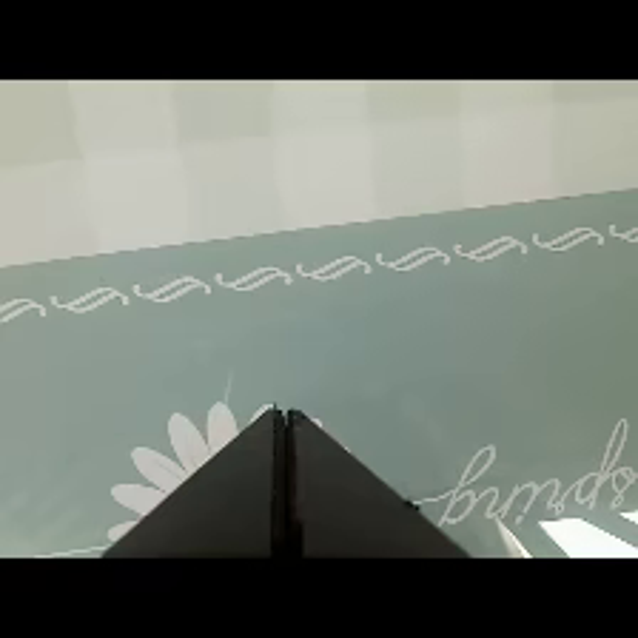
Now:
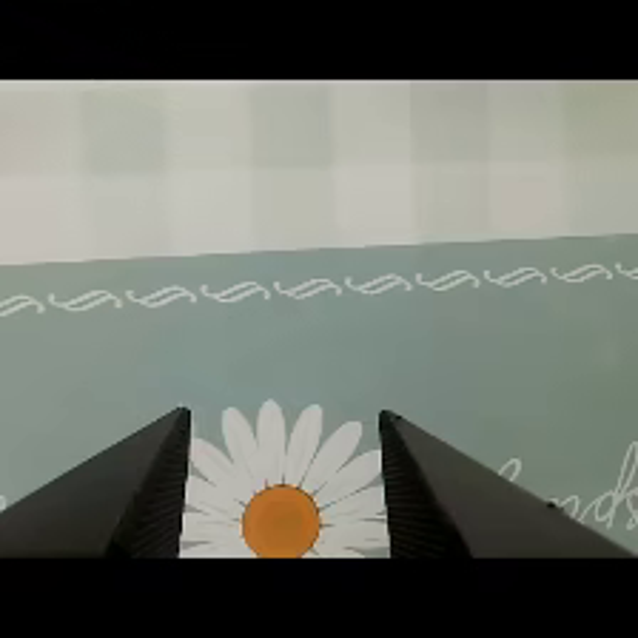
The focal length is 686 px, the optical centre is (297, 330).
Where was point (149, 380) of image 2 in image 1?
[86, 390]
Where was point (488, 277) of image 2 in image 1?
[459, 252]
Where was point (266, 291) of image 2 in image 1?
[206, 286]
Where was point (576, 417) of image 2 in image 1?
[559, 398]
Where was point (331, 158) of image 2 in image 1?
[271, 125]
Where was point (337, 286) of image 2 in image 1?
[287, 274]
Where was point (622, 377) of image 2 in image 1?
[610, 353]
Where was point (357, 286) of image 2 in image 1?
[310, 272]
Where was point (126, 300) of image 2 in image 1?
[50, 306]
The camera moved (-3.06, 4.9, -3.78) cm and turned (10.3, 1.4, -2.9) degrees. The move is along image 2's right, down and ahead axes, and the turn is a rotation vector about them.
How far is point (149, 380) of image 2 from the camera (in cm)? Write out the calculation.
In image 1: (86, 390)
Lens distortion: small
Without the rotation = (86, 390) rotated by (-10.3, -1.4, 2.9) degrees = (54, 507)
Parallax in y = 507 - 380 = 127 px
Pixels from centre = 507 - 330 = 177 px
Depth = (focal length * move down - pixels from centre * move ahead) / parallax = (686 * 4.9 - 177 * (-3.78)) / 127 = (3361.4 - (-669.06)) / 127 = 4030.46 / 127 = 31.7 cm
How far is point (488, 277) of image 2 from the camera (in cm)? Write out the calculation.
In image 1: (459, 252)
Lens distortion: small
Without the rotation = (459, 252) rotated by (-10.3, -1.4, 2.9) degrees = (441, 384)
Parallax in y = 384 - 277 = 107 px
Pixels from centre = 384 - 330 = 54 px
Depth = (focal length * move down - pixels from centre * move ahead) / parallax = (686 * 4.9 - 54 * (-3.78)) / 107 = (3361.4 - (-204.12)) / 107 = 3565.52 / 107 = 33.3 cm
